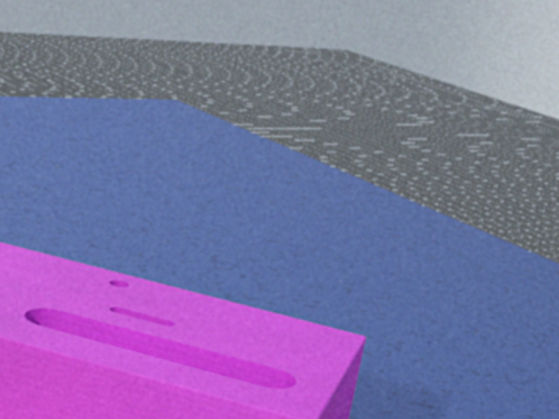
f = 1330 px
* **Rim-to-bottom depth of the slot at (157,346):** 0.007 metres
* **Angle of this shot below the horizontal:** 15°
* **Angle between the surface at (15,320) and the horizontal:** 0°
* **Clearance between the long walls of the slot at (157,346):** 0.017 metres
